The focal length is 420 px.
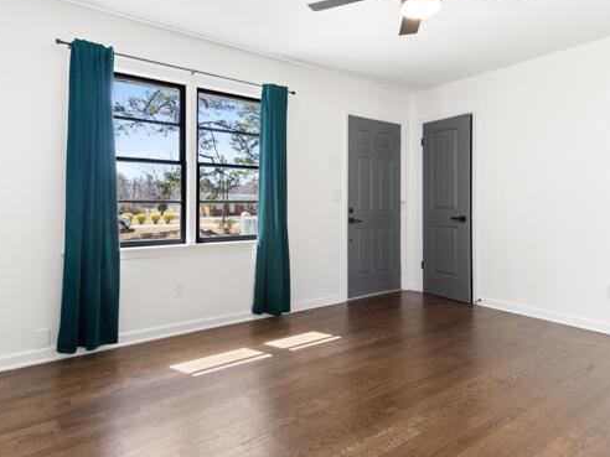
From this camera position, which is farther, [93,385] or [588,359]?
[588,359]

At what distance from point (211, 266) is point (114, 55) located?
1987mm

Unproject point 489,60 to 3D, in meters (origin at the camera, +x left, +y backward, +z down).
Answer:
(-1.92, -4.45, -1.76)

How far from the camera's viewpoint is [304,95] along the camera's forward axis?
4588 mm

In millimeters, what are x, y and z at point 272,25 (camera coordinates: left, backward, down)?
(282, -3555, -1730)

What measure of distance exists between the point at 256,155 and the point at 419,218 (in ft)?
8.27

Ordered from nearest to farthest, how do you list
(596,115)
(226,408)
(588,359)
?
1. (226,408)
2. (588,359)
3. (596,115)

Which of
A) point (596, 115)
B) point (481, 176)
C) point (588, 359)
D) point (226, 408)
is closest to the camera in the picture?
point (226, 408)

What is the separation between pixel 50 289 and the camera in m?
3.07

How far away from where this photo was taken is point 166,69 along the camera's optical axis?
3590 mm

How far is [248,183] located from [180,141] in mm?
828

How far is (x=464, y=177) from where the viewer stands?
5.07 metres

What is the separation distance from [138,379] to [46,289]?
1.02m

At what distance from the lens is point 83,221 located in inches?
122

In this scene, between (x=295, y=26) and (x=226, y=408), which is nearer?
(x=226, y=408)

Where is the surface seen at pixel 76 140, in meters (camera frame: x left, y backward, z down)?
(1.69, -3.04, -0.65)

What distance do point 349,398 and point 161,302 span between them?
191 centimetres

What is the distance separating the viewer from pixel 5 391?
2.56 m

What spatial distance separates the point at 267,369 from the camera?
2.99 meters

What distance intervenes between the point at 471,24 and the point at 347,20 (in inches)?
41.1

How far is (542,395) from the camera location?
263 cm

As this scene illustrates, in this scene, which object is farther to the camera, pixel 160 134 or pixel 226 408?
pixel 160 134

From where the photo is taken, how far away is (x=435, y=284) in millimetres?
5429
